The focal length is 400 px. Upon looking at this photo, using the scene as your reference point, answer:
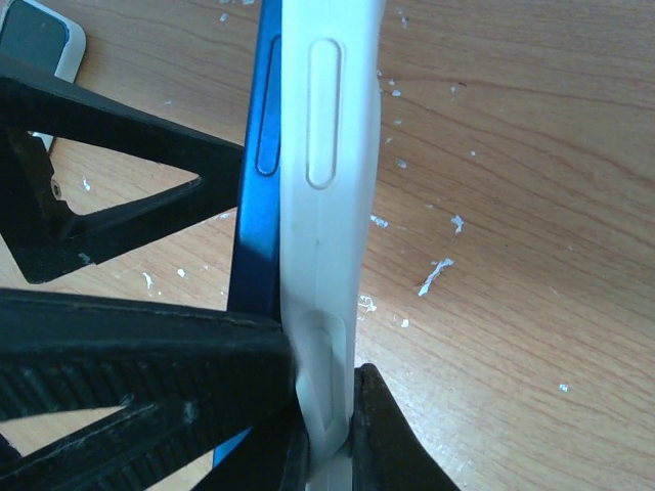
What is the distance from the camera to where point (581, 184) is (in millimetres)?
149

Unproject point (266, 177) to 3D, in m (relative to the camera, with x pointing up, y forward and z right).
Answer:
(0.012, 0.074, -0.011)

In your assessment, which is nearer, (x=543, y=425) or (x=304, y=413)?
(x=304, y=413)

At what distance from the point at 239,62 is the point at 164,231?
122mm

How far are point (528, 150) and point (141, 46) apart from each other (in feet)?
0.73

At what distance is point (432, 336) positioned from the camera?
172mm

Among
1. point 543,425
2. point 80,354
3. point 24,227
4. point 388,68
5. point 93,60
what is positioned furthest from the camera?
point 93,60

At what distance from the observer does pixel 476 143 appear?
0.16 meters

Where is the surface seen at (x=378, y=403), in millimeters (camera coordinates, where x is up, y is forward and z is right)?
(-28, 69, 9)

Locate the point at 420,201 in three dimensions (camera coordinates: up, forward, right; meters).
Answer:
(0.018, 0.173, 0.040)

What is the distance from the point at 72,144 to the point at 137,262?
0.10 m

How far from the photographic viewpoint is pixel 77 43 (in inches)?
9.82

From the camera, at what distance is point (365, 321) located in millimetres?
184

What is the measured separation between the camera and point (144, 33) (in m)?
0.23

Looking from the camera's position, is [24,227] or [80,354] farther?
[24,227]

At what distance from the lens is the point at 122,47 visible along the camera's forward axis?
0.797 ft

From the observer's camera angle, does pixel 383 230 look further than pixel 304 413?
Yes

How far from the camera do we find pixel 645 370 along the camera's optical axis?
5.59 inches

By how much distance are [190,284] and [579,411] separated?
0.19 m

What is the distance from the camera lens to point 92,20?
25.3cm

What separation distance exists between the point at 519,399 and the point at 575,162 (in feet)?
0.31

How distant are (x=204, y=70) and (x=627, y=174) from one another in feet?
0.67

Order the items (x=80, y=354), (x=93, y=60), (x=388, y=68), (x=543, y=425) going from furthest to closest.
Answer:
(x=93, y=60)
(x=388, y=68)
(x=543, y=425)
(x=80, y=354)
